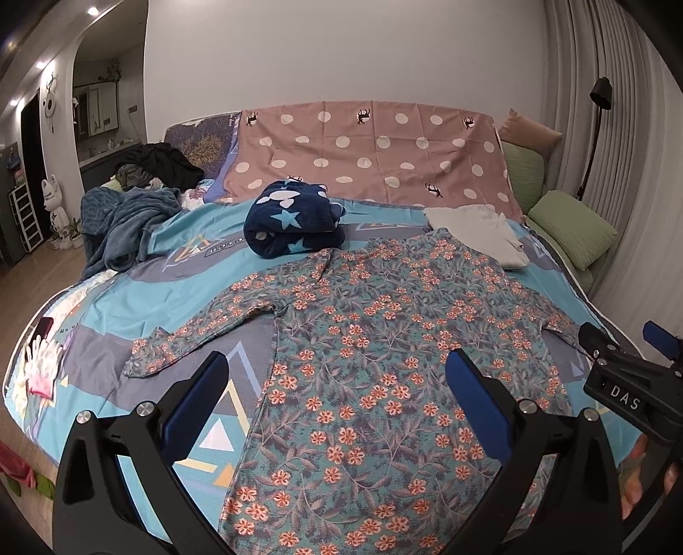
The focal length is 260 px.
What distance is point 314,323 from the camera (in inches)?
14.92

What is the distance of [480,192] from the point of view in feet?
3.550

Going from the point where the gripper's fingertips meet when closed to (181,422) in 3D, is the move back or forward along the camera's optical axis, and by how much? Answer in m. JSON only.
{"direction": "back", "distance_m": 0.067}

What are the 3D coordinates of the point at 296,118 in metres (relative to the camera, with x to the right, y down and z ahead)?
(-0.215, -0.831, 1.175)

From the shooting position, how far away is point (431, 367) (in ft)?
1.036

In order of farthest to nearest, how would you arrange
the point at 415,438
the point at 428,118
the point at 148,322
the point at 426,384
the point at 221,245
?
the point at 428,118
the point at 221,245
the point at 148,322
the point at 426,384
the point at 415,438

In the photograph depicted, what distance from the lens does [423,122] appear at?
114.6 cm

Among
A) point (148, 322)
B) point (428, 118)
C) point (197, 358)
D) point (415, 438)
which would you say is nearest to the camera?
point (415, 438)

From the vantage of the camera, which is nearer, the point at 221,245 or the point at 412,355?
the point at 412,355

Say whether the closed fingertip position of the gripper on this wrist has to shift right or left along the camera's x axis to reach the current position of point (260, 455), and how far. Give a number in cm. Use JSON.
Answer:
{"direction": "left", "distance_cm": 7.9}

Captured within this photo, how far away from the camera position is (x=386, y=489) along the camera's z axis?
188 millimetres

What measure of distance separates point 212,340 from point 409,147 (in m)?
1.208

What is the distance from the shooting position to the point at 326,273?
1.579 feet

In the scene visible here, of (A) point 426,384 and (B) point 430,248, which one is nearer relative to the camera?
(A) point 426,384

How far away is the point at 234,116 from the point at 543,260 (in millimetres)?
1588

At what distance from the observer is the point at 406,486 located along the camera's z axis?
7.47 inches

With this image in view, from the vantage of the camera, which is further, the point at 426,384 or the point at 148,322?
the point at 148,322

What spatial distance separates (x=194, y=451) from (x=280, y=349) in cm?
18.0

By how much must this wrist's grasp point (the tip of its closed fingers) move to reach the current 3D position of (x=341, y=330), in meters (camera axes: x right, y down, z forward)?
(0.005, 0.042, 0.240)

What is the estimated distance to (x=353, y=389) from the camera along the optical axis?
0.290m

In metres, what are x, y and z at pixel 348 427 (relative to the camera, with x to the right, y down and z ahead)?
(0.011, 0.161, 0.247)

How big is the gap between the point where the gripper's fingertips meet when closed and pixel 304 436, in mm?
175

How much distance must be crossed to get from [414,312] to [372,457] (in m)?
0.242

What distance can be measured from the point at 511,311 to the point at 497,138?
1.241m

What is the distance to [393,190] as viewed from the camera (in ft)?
3.297

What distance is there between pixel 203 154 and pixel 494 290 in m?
1.448

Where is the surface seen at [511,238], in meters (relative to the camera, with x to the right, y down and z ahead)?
(0.424, -0.094, 0.534)
